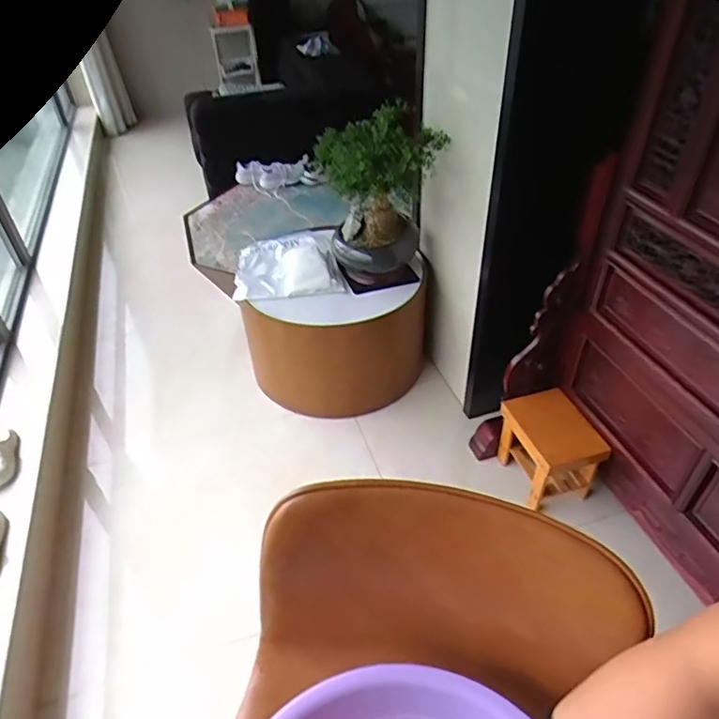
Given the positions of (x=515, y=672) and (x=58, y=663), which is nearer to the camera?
(x=515, y=672)

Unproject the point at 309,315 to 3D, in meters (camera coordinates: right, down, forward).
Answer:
(-0.163, -0.142, 1.764)

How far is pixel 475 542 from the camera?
435mm

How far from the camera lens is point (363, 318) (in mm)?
1845

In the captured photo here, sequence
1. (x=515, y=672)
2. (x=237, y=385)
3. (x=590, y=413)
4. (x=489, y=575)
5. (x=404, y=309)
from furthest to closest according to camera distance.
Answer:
1. (x=237, y=385)
2. (x=404, y=309)
3. (x=590, y=413)
4. (x=515, y=672)
5. (x=489, y=575)

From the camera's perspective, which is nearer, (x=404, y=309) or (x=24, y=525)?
(x=24, y=525)

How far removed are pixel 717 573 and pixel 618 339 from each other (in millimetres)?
608

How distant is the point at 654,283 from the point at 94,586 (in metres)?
2.557

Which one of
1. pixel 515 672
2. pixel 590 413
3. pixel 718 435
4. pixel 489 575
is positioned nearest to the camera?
pixel 489 575

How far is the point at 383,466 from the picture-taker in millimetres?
1880

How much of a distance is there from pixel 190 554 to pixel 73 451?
0.750 meters

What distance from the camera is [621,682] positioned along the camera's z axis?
34.1 cm

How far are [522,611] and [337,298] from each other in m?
1.415

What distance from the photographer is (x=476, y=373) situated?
1.791 m

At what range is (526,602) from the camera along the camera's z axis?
437 mm

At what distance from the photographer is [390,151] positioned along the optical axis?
1.527 meters

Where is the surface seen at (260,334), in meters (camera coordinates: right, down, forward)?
(-0.334, -0.084, 1.828)

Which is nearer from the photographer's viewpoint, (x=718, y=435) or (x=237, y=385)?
(x=718, y=435)

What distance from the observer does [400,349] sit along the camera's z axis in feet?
6.356

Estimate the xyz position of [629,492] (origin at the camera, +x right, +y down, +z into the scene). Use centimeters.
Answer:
(77.2, 38.0, 155.1)

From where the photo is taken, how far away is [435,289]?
204.2 centimetres

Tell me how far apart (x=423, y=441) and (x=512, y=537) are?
150.6cm

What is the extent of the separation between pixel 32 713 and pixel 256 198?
2.168 metres
